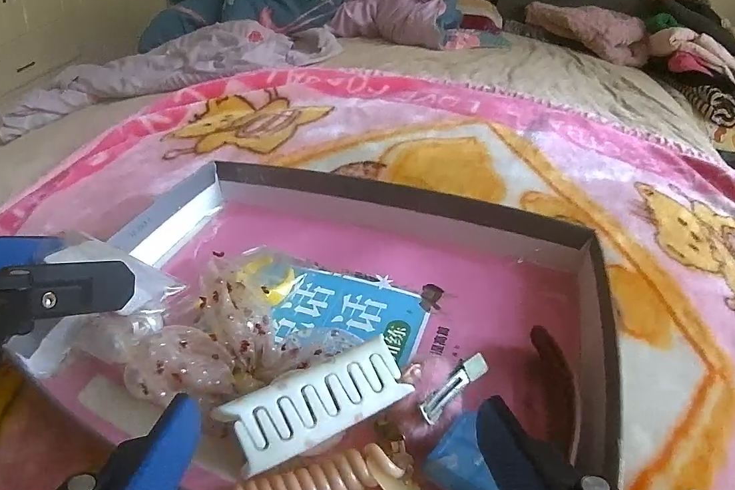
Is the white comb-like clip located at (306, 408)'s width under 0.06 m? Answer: yes
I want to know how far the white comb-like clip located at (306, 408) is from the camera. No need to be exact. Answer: approximately 0.14 m
